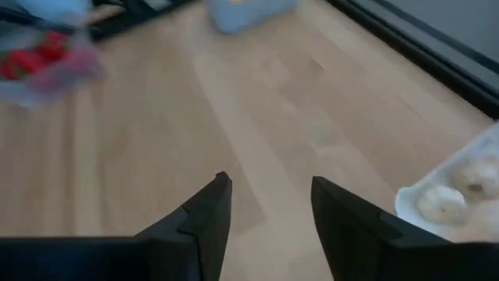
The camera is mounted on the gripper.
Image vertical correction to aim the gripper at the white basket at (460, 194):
Down.
